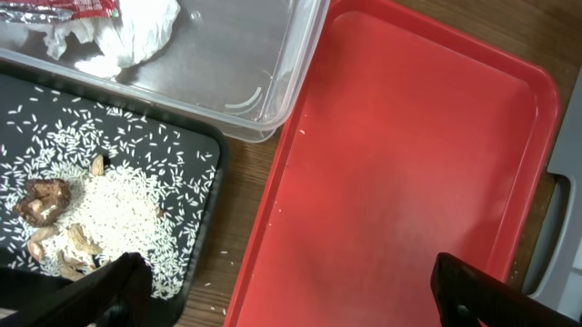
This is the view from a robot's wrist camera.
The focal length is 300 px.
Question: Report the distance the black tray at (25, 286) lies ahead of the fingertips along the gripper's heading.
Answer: 11.1 cm

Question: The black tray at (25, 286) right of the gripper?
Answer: no

